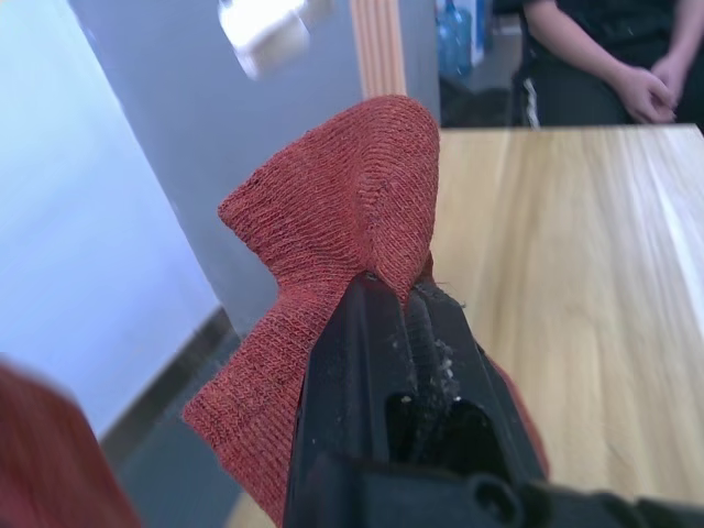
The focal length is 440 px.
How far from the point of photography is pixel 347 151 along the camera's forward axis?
0.109m

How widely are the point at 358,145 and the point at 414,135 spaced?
1.4 cm

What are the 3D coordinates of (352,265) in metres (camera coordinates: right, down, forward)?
(0.000, 0.001, 0.102)

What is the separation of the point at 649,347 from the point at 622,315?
0.090 ft

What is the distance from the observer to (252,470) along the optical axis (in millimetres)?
84

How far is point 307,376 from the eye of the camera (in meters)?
0.069

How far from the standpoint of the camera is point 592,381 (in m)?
0.248

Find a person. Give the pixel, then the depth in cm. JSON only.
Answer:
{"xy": [600, 55], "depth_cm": 84.4}

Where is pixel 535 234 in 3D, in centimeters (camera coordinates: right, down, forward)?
(15.1, -2.3, 35.6)

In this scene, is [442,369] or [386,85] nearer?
[442,369]

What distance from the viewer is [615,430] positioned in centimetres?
22.3

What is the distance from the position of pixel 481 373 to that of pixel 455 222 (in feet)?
1.163

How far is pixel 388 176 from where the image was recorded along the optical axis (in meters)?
0.103

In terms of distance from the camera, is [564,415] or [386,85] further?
[386,85]

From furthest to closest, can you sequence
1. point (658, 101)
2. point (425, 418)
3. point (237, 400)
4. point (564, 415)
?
point (658, 101), point (564, 415), point (237, 400), point (425, 418)

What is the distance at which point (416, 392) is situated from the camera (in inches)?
2.47

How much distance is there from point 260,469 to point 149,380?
40.60 inches

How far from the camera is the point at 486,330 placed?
0.302 metres
